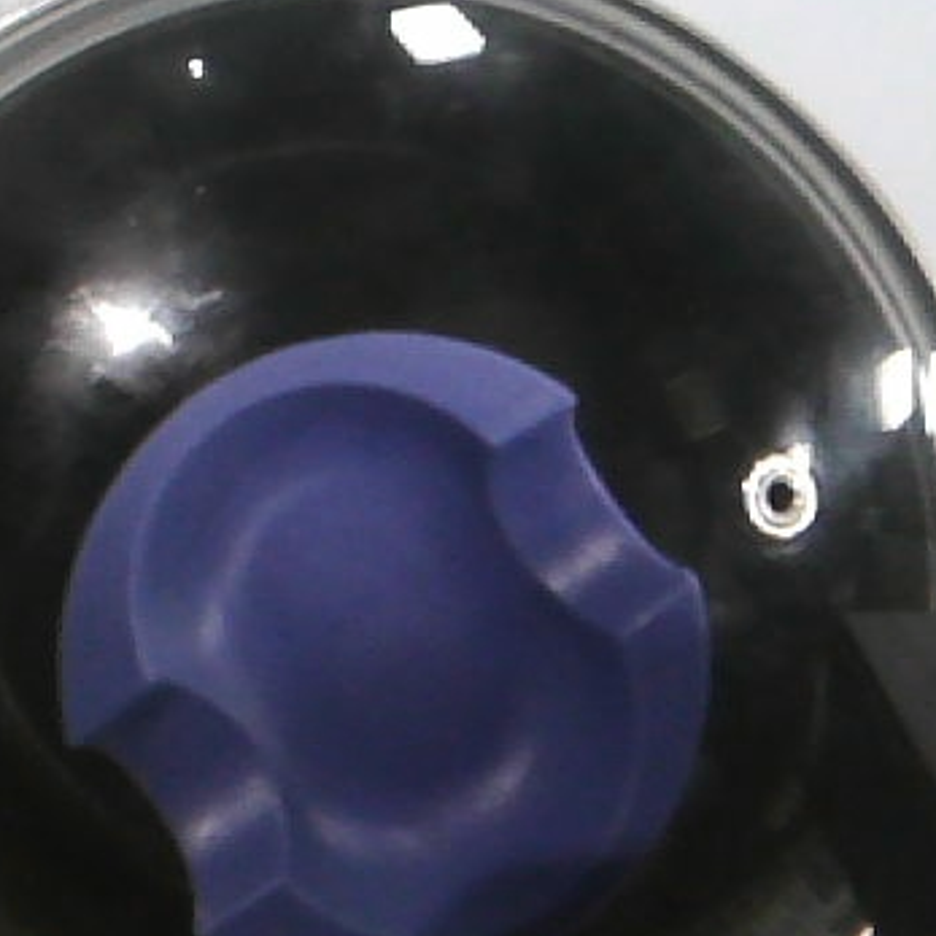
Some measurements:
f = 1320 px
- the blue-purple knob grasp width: 2 in
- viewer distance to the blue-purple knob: 5 in
